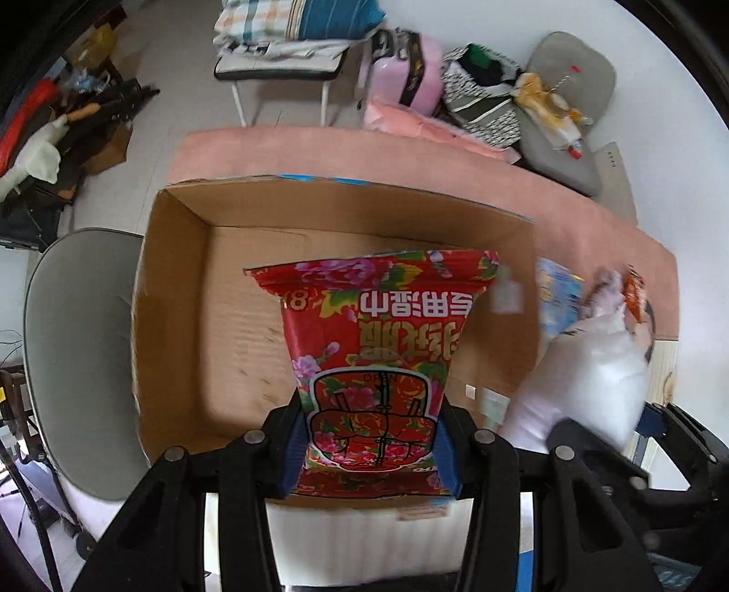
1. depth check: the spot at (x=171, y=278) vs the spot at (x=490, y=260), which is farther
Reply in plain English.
It would be the spot at (x=171, y=278).
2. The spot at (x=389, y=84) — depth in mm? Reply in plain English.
Depth: 644 mm.
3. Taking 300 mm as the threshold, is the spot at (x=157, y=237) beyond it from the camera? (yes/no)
no
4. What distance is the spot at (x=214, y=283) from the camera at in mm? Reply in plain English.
I'd say 272 mm.
